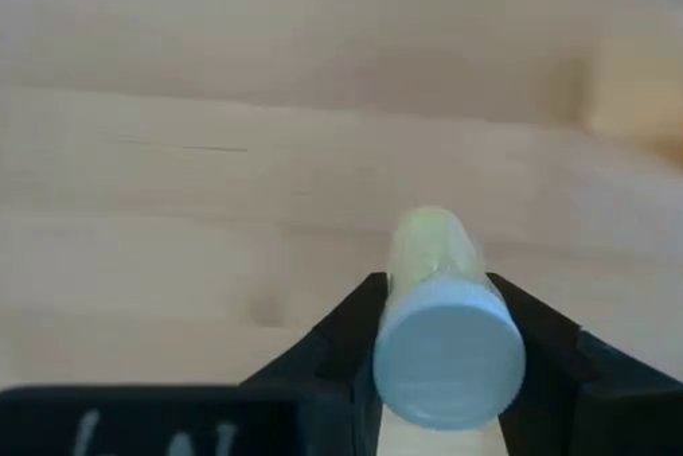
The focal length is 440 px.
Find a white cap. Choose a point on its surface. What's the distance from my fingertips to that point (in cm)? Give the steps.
Where the fingertips would meet: at (440, 285), depth ≈ 10.9 cm
White cap: at (449, 355), depth ≈ 7.2 cm
Ahead = object depth - fingertip depth = 7.2 - 10.9 = -3.7 cm
Right of the fingertips ≈ -0.2 cm
Down from the fingertips ≈ 0.5 cm
Total distance = sqrt(ahead^2 + right^2 + down^2) = sqrt((-3.7)^2 + (-0.2)^2 + 0.5^2) = 3.7 cm
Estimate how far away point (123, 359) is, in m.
0.207
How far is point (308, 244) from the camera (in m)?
0.185
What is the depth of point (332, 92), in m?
0.166
